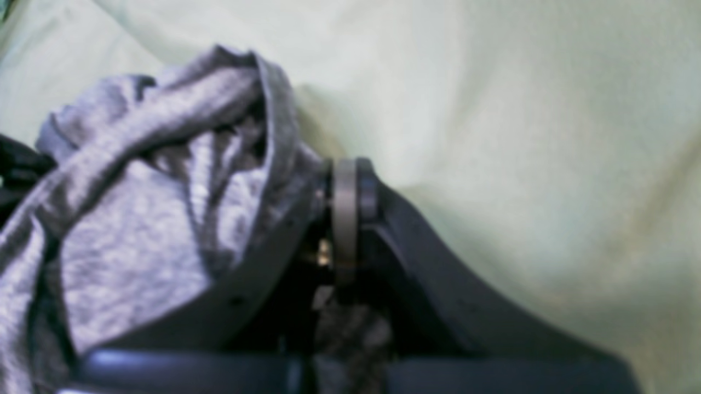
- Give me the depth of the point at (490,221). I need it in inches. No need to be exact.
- 5 inches
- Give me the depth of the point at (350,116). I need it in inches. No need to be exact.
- 7 inches
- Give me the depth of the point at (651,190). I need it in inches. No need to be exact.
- 5 inches
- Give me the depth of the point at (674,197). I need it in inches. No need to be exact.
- 4 inches
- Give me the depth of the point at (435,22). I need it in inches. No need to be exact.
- 7 inches
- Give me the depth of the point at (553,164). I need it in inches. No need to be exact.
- 5 inches
